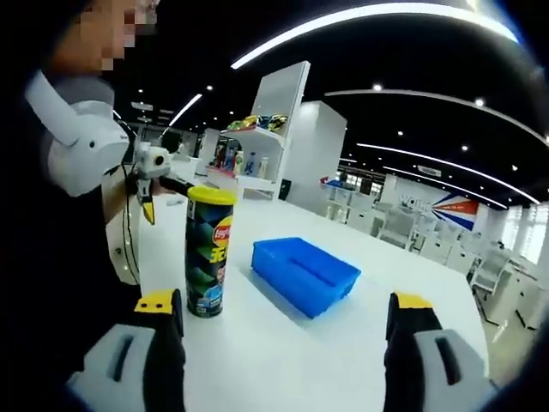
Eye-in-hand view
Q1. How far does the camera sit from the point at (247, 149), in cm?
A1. Around 166.7cm.

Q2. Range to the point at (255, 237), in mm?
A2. Around 668mm.

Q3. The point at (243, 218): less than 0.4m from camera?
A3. No.

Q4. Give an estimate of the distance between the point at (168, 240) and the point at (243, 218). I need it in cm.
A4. Around 43.8cm.

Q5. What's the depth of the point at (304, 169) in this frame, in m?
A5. Around 3.131m.

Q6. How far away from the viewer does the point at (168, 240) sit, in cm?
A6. Around 45.1cm.

